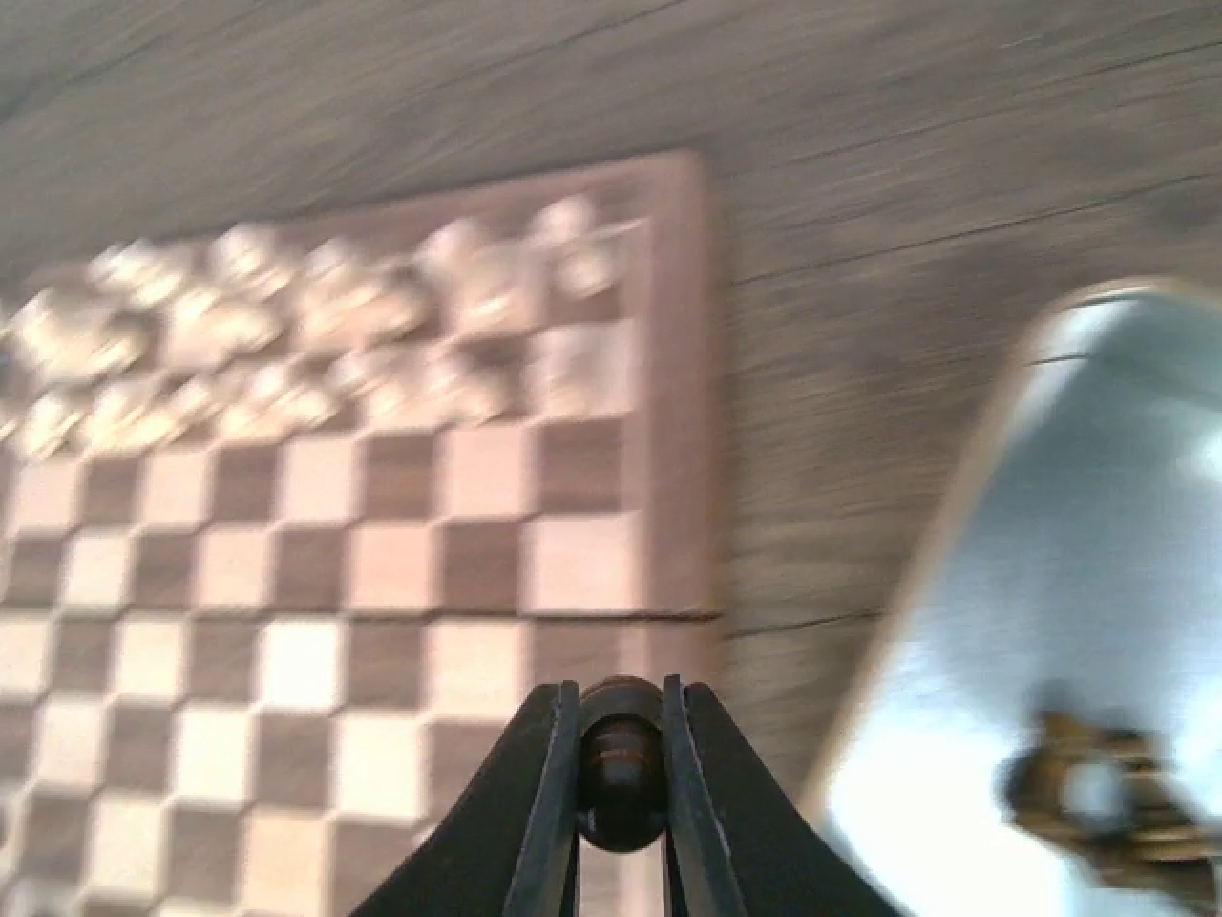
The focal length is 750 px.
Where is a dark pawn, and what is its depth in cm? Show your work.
Pixel: (621, 778)
Endpoints: (622, 677), (622, 853)
Span in pixels = 853 - 677 = 176 px
Real span ≈ 2.1 cm
Depth = focal length * real span / span in pixels = 750 * 2.1 / 176 = 8.9 cm
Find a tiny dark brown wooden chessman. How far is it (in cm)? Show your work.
Pixel: (1159, 851)
Endpoints: (1094, 871), (1158, 762)
Span in pixels = sqrt((1158 - 1094)^2 + (871 - 762)^2) = 126 px
Real span ≈ 3.1 cm
Depth = focal length * real span / span in pixels = 750 * 3.1 / 126 = 18.5 cm
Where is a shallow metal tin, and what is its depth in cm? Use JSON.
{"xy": [1066, 572], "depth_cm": 19.8}
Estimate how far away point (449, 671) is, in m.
0.219
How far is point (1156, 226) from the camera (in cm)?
21.2
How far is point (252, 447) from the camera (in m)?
0.258
